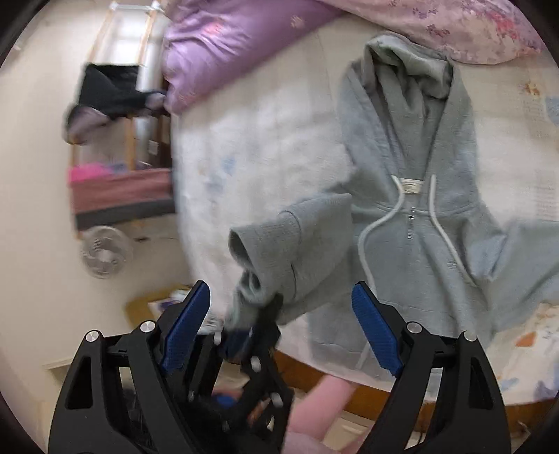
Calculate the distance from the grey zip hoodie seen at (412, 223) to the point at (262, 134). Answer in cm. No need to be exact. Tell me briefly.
Roughly 40 cm.

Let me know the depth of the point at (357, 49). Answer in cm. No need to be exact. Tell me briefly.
The point at (357, 49) sits about 30 cm away.

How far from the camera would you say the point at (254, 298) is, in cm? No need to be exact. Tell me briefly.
Maybe 15 cm.

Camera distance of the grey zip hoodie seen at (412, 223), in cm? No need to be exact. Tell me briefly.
Around 31 cm.

